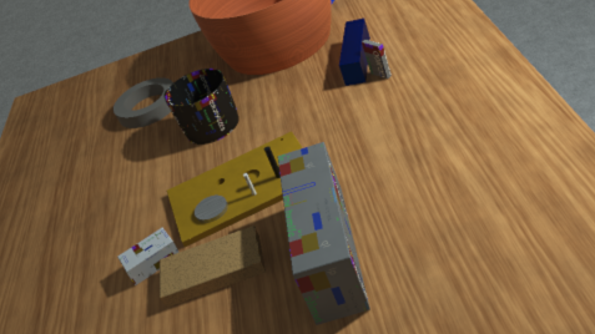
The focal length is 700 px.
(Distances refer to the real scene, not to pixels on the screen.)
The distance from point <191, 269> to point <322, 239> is 20 centimetres.
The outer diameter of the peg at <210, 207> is 5 centimetres.
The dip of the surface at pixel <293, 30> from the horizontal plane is 81 degrees.
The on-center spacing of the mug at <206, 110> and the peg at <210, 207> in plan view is 22 centimetres.
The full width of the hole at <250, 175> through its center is 3 centimetres.
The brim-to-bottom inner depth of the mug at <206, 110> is 8 centimetres.
